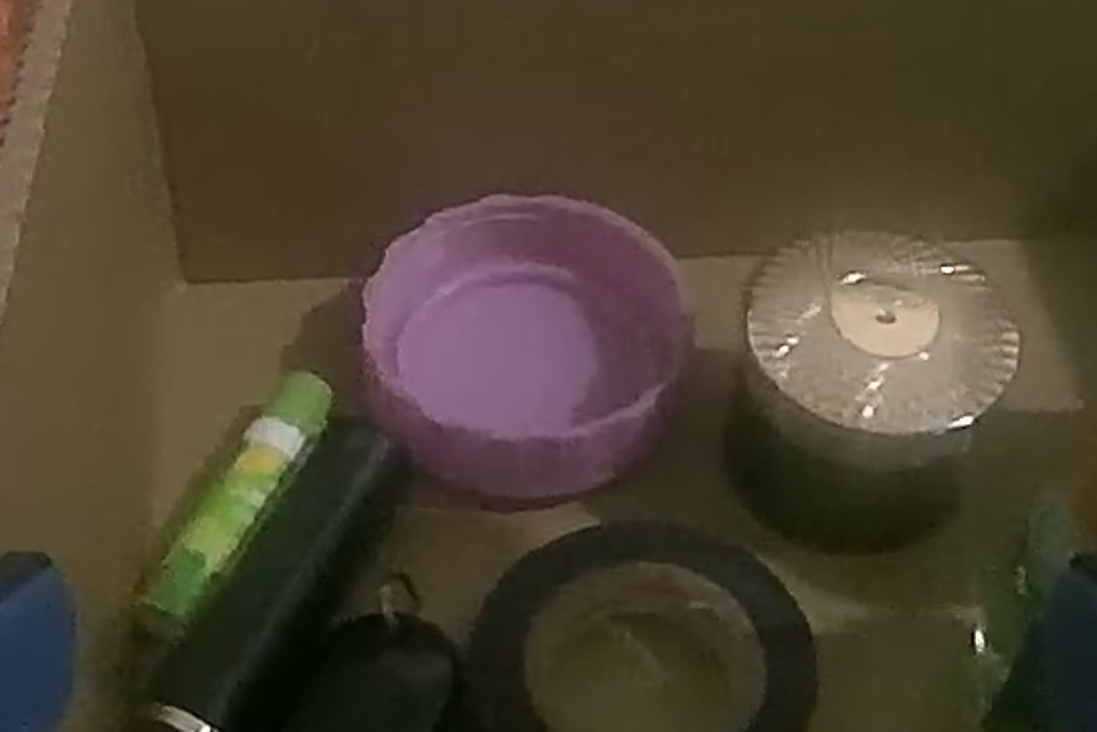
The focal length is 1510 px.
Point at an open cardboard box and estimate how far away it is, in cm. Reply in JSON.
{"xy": [950, 51], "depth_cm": 34.9}
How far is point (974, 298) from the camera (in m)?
0.30
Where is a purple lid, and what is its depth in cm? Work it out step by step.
Location: (520, 344)
Edge pixels: (356, 350), (691, 350)
Size in pixels = 691 − 356 = 335 px
Real size ≈ 7.2 cm
Depth = focal length × real size / size in pixels = 1510 × 7.2 / 335 = 32.5 cm
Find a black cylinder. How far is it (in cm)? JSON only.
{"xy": [277, 591], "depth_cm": 27.6}
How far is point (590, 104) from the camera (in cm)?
35.0
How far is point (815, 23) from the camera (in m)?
0.34
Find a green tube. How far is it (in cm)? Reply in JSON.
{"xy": [231, 500], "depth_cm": 29.5}
